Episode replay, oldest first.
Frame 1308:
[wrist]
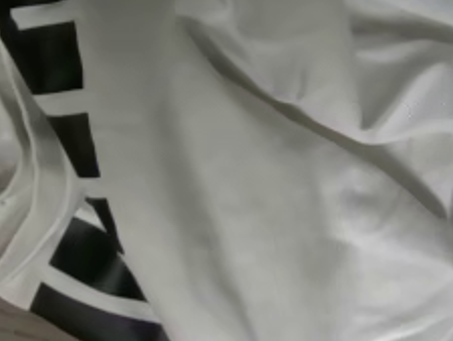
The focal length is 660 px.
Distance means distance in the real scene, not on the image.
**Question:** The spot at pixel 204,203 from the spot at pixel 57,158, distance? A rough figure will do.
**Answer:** The segment joining the spot at pixel 204,203 and the spot at pixel 57,158 has a length of 2 in.

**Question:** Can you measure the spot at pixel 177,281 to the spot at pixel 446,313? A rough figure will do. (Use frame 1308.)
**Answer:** The real-world distance between the spot at pixel 177,281 and the spot at pixel 446,313 is approximately 4 in.

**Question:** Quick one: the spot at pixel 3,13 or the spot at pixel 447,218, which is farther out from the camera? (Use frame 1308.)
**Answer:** For the spot at pixel 447,218 versus the spot at pixel 3,13, the deeper object is the spot at pixel 447,218.

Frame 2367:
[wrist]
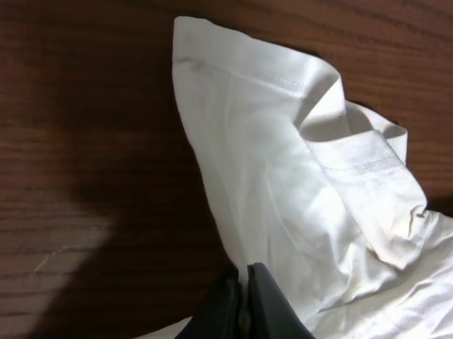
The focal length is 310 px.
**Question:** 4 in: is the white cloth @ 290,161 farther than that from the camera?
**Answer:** yes

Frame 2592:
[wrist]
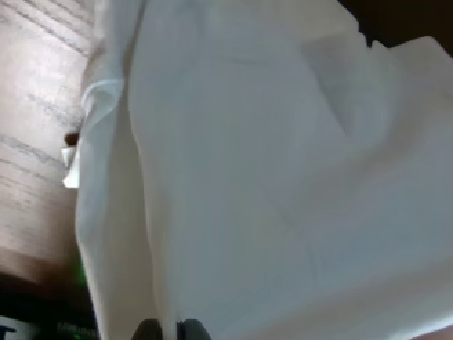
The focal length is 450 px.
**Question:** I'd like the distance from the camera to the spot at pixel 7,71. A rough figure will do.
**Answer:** In this image, the depth of the spot at pixel 7,71 is roughly 9 in.

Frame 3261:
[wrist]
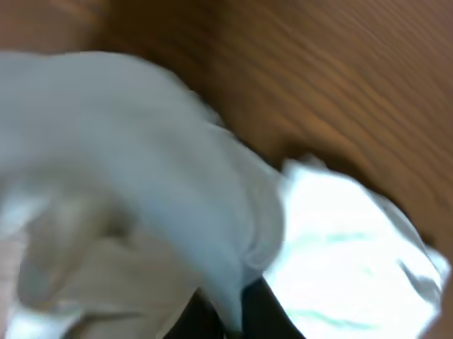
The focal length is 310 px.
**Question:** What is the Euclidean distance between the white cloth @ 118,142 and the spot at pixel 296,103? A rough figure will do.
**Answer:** The distance separating the white cloth @ 118,142 and the spot at pixel 296,103 is roughly 5 in.

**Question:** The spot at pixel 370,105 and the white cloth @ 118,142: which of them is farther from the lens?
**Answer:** Of the spot at pixel 370,105 and the white cloth @ 118,142, the more remote from the camera is the spot at pixel 370,105.

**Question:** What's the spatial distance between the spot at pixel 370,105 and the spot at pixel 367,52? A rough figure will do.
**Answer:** The estimated distance from the spot at pixel 367,52 to the spot at pixel 370,105 is 2 in.

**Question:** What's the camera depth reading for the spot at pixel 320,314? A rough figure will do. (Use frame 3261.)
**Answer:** The distance between the lens and the spot at pixel 320,314 is 11 in.

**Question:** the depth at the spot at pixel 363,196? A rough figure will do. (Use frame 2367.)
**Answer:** The camera sees the spot at pixel 363,196 at a depth of 7 in.

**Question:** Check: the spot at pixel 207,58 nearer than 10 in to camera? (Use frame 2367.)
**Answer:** yes

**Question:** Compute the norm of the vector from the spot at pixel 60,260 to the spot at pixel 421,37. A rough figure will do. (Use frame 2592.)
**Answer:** Going straight from the spot at pixel 60,260 to the spot at pixel 421,37 covers 11 in.

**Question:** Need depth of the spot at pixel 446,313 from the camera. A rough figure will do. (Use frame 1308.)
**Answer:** The estimated depth of the spot at pixel 446,313 from the camera is 11 in.

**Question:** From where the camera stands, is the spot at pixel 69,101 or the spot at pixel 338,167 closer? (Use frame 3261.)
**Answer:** For the spot at pixel 69,101 versus the spot at pixel 338,167, closer to the camera is the spot at pixel 69,101.

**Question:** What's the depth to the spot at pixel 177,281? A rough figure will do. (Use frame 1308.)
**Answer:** The camera is separated from the spot at pixel 177,281 by 10 in.

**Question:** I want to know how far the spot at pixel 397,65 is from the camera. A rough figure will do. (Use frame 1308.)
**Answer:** From where the picture was taken, the spot at pixel 397,65 is about 11 in away.

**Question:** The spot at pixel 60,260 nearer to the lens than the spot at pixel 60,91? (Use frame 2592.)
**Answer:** no

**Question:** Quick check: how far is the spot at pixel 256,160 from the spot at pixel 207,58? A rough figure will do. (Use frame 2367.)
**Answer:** The vector from the spot at pixel 256,160 to the spot at pixel 207,58 has a length of 2 in.

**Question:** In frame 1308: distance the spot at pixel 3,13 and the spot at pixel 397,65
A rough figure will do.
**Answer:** The real-world distance between the spot at pixel 3,13 and the spot at pixel 397,65 is approximately 6 in.

